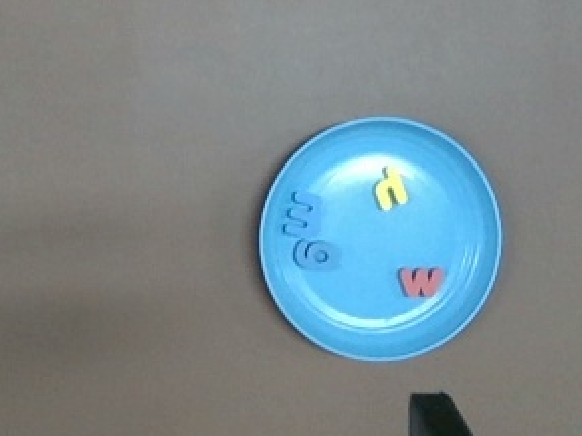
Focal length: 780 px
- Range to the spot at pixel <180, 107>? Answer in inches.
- It's 25.0 inches away.
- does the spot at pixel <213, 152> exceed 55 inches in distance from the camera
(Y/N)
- N
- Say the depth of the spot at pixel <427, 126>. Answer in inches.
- 26.0 inches from the camera.
